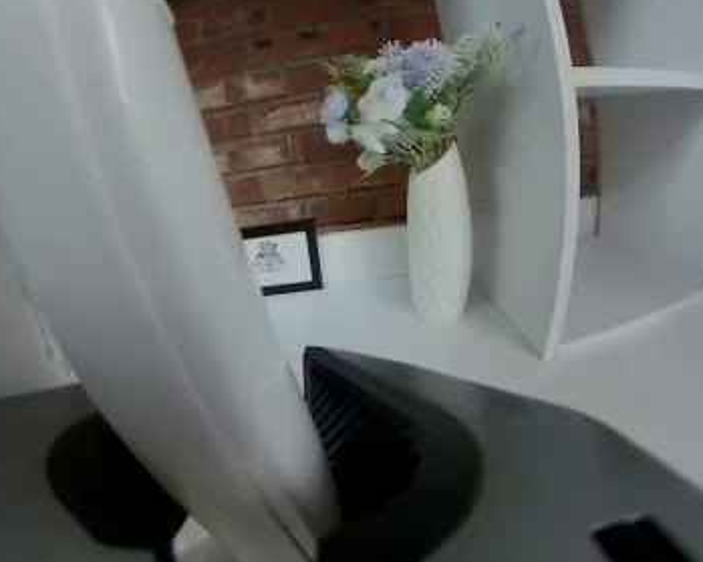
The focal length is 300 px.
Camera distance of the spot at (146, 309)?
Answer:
It's roughly 4.1 cm from the lens.
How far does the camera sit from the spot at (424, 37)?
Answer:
The camera is 42.9 cm from the spot at (424, 37).
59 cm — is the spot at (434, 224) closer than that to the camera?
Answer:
yes
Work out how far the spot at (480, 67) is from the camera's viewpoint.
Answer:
Maybe 23.3 cm.
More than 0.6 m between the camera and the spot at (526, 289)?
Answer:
no
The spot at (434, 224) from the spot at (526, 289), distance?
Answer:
12.1 cm or so.
